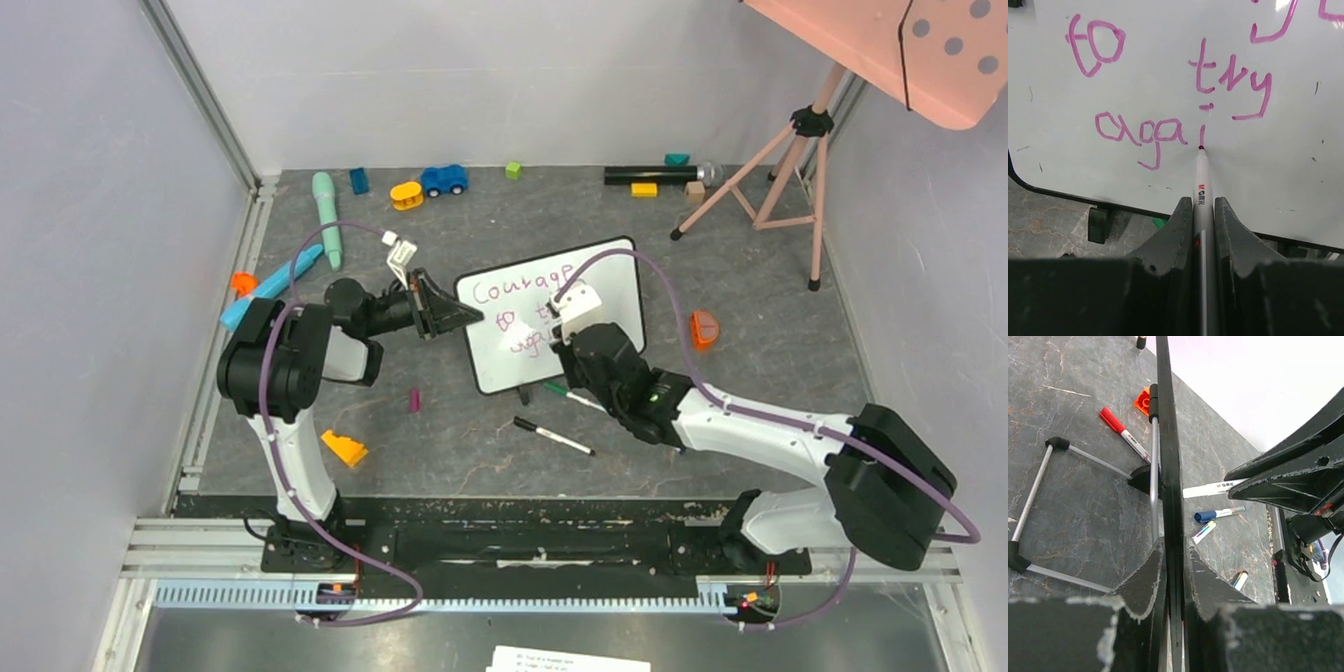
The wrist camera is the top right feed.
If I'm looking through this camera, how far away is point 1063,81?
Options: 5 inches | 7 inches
7 inches
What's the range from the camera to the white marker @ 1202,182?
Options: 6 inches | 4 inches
6 inches
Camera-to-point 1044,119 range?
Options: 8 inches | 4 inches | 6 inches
8 inches
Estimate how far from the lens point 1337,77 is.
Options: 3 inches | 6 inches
6 inches
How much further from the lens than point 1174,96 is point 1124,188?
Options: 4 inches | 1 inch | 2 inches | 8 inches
2 inches
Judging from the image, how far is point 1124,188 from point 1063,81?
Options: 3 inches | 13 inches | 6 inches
3 inches
